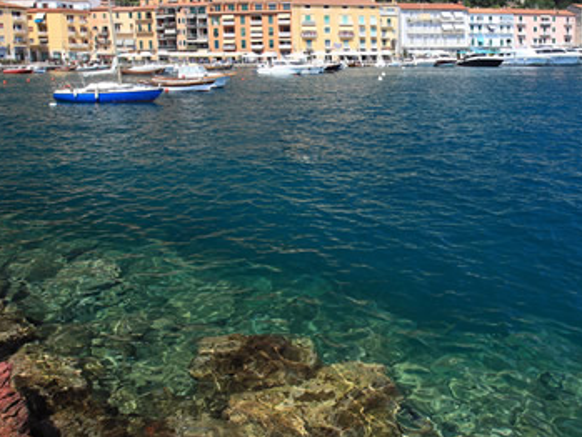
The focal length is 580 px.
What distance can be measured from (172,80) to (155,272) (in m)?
37.2

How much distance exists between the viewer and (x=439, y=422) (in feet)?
18.3

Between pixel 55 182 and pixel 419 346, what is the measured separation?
12.5m

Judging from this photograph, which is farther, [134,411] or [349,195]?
[349,195]

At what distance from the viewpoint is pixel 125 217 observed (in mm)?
12676

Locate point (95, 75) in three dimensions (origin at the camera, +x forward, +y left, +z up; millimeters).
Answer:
(58206, 18412, 13668)

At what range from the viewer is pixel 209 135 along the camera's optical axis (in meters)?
24.2

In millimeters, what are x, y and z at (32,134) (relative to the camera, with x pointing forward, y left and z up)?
(25930, 10740, 3557)

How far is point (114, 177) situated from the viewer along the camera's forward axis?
55.2ft

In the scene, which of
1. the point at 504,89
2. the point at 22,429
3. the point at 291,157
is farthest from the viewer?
the point at 504,89

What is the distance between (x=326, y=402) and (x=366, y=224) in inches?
243

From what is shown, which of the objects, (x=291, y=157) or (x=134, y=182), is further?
(x=291, y=157)

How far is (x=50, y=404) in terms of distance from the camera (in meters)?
5.97

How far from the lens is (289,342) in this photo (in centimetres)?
704

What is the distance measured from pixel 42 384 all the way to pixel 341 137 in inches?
708

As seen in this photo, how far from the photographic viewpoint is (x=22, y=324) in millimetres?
7825

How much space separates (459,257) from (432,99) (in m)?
31.4

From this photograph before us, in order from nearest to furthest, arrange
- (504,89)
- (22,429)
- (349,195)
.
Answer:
1. (22,429)
2. (349,195)
3. (504,89)

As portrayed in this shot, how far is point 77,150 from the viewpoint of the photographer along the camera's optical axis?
70.3 ft

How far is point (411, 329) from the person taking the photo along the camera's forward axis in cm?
735

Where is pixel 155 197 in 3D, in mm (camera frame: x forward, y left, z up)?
(14324, 3151, 501)

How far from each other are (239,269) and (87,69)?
2552 inches
